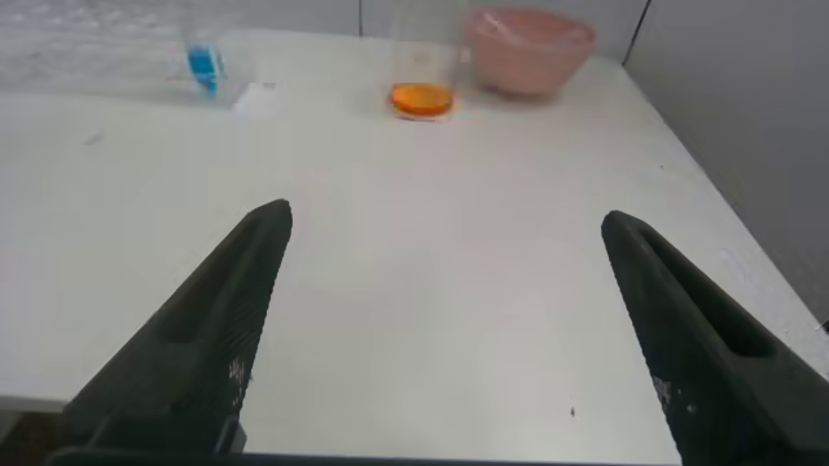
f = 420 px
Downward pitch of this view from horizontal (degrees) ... 43
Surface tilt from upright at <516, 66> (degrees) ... 17
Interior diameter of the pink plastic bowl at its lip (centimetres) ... 14.0
